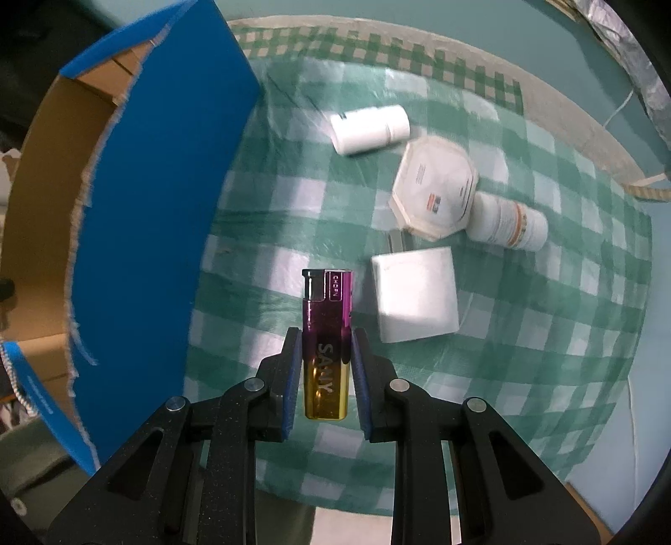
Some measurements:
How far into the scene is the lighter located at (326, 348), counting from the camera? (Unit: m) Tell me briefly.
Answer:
The lighter located at (326, 348) sits 0.11 m from the camera.
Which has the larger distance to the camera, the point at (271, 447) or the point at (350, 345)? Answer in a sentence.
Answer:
Of the point at (271, 447) and the point at (350, 345), the one sitting further away is the point at (271, 447).
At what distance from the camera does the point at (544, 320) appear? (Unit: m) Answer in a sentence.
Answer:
The distance from the camera to the point at (544, 320) comes out to 0.15 m.
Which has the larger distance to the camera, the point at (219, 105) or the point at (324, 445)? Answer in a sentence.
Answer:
Given the point at (219, 105) and the point at (324, 445), the farther one from the lens is the point at (324, 445).
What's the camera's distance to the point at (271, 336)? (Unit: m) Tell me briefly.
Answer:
The point at (271, 336) is at a depth of 0.17 m.
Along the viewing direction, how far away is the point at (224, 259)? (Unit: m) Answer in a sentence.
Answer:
The z-distance from the camera to the point at (224, 259) is 0.17 m.
